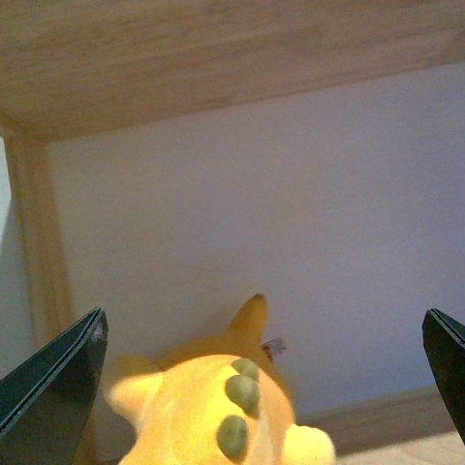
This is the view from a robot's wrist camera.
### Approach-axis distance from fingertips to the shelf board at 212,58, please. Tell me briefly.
Roughly 28.8 cm ahead of the tips.

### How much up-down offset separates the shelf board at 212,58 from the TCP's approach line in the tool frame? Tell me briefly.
3.7 cm up.

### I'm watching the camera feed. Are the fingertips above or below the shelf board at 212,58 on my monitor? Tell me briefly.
The fingertips appear below the shelf board at 212,58 in the picture.

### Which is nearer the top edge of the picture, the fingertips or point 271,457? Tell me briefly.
The fingertips are nearer the top of the picture than point 271,457.

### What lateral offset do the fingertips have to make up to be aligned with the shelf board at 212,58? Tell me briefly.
About 2.5 cm to the left.

